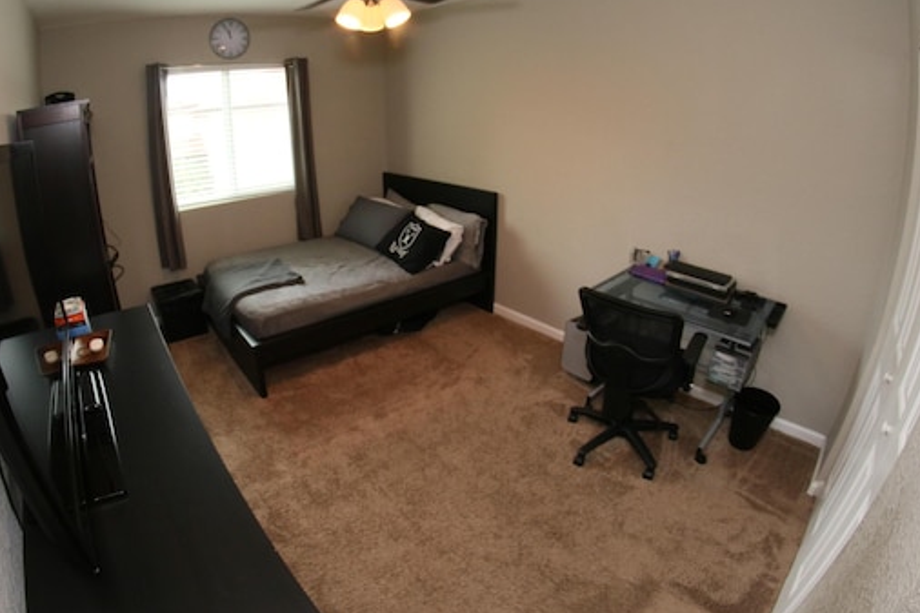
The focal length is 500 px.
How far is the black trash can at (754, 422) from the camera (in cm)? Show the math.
Opposite edges: (750, 386), (750, 450)
Physical span ≈ 34.4 cm
Span in pixels = 450 − 386 = 64 px
Depth = focal length × physical span ÷ span in pixels = 500 × 34.4 ÷ 64 = 268.8 cm
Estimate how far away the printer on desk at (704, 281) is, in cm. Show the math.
Opposite edges: (663, 269), (735, 291)
Physical span ≈ 42.5 cm
Span in pixels = √((735 − 663)² + (291 − 269)²) = 75 px
Depth = focal length × physical span ÷ span in pixels = 500 × 42.5 ÷ 75 = 283.3 cm
